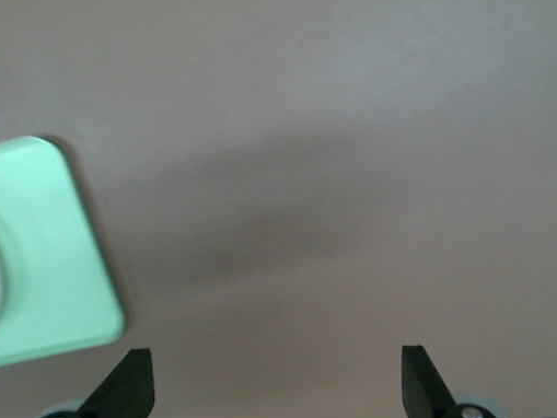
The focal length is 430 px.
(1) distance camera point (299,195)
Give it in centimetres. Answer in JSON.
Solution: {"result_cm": 48.3}
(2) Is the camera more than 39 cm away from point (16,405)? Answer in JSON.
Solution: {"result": true}
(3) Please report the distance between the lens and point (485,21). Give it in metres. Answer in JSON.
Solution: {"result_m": 0.409}
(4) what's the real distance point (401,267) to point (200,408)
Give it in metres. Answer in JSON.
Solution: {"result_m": 0.328}
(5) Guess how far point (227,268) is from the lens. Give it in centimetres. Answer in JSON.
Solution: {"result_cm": 51.8}
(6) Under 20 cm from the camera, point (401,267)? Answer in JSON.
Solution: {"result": false}
